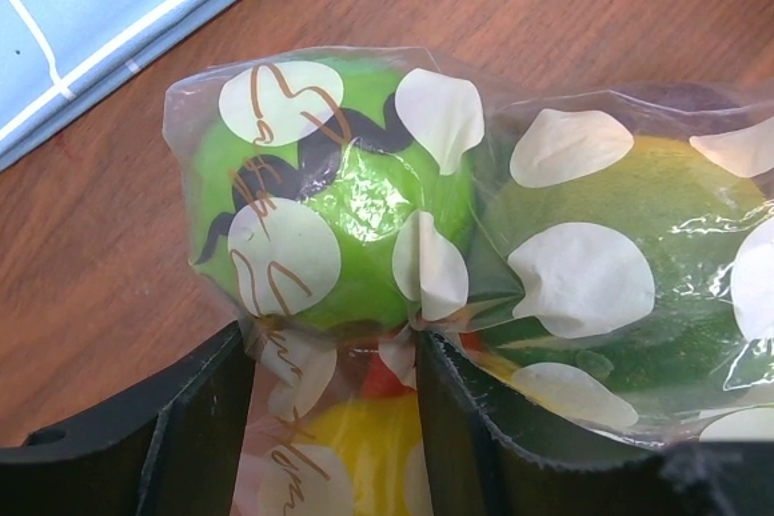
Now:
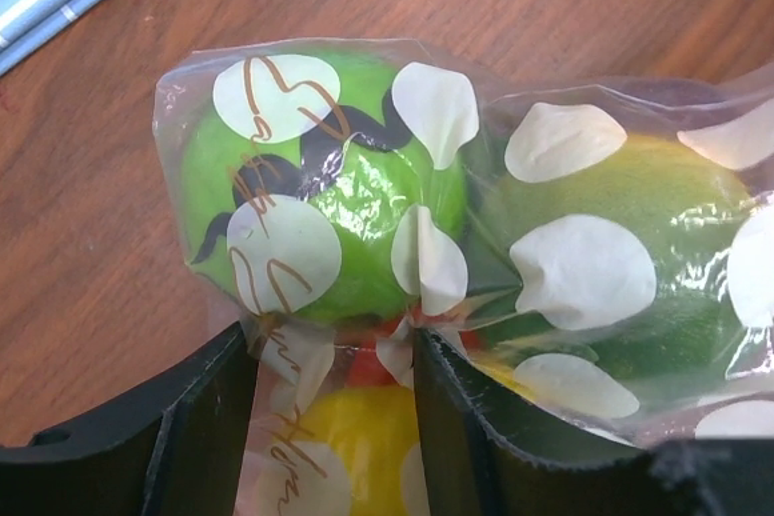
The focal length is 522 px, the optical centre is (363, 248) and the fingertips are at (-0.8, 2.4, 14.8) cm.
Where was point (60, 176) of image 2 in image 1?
[119, 222]
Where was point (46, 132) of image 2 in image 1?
[106, 180]
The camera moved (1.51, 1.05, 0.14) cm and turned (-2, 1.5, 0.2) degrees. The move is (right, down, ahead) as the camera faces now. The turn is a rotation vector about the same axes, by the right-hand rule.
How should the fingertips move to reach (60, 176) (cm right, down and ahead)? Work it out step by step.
Match in image 1: (119, 222)
Lens distortion: small
Without the rotation = (119, 222) rotated by (2, -1.5, -0.2) degrees = (101, 204)
Shift in x = 101 - 60 = 41 px
Pixels from centre = 101 - 363 = -262 px
Depth = (focal length · move right - pixels from centre · move ahead) / shift = (522 · 1.51 - (-262) · 0.14) / 41 = (788.22 - (-36.68)) / 41 = 824.9 / 41 = 20.1 cm
Right of the camera = (x - centre x) · depth / focal length = (60 - 363) · 20.1 / 522 = -11.7 cm
Down from the camera = (y - centre y) · depth / focal length = (176 - 248) · 20.1 / 522 = -2.8 cm
From the fingertips = (right, down, depth) - fingertips = (-11.7, -2.8, 20.1) - (-0.8, 2.4, 14.8) = (-10.9, -5.2, 5.3) cm
Between the fingers? no
